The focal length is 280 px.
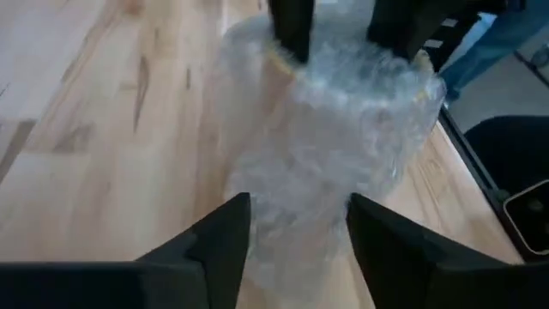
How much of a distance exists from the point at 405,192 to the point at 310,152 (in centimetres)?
15.0

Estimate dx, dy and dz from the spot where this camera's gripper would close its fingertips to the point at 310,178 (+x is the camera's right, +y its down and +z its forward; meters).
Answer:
(0.003, -0.011, 0.004)

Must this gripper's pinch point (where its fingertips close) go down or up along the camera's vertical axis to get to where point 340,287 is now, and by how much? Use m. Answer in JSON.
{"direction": "down", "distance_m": 0.058}

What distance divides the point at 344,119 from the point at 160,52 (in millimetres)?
244

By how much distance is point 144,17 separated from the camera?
31.3 cm

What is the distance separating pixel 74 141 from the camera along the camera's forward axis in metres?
0.198

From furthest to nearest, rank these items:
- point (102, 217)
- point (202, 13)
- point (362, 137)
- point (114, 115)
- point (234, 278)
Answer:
point (202, 13) > point (114, 115) > point (102, 217) > point (362, 137) > point (234, 278)

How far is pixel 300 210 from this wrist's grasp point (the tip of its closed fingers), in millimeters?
14

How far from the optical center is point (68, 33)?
27.1 centimetres

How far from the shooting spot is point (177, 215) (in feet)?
0.581

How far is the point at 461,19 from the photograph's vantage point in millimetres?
497

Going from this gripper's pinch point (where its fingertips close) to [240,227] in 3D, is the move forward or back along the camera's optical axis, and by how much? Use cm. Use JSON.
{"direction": "back", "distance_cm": 2.4}

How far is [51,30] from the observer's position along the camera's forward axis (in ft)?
0.886

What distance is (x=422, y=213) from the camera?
213 millimetres

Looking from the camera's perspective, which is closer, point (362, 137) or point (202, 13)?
point (362, 137)

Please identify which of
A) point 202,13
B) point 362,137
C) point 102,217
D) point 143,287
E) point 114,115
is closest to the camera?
point 143,287

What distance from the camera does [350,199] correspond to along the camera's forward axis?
0.105 m

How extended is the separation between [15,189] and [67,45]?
6.33 inches

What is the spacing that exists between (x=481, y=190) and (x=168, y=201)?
255mm

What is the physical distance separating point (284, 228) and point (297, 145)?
0.043 metres

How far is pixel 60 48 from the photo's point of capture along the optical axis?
256mm

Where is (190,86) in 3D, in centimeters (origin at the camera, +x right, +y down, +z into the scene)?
(-8.0, -6.6, 25.7)

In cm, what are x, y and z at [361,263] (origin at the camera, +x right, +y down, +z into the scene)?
(2.8, 3.5, 9.3)

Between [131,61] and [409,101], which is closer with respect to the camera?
[409,101]

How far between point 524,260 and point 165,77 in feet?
1.070

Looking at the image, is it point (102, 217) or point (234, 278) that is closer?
point (234, 278)

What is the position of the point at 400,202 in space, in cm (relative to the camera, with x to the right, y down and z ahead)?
(9.6, 3.5, 21.6)
